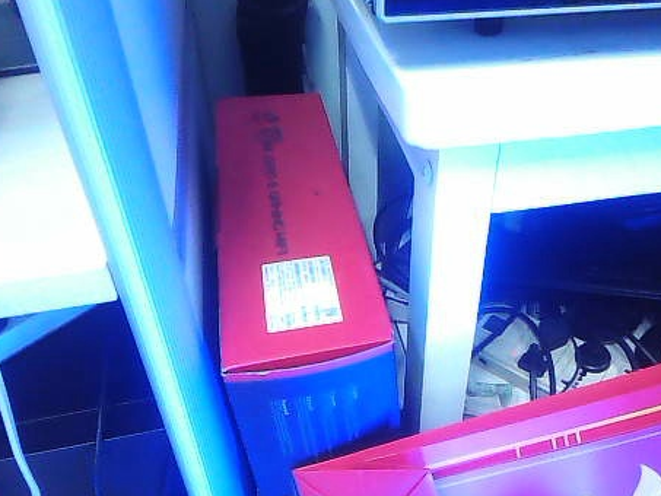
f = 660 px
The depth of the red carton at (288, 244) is 19.0in.
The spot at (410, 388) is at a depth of 20.8in.
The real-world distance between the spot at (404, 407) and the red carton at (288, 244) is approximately 6.9in.
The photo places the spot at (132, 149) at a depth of 12.3in.
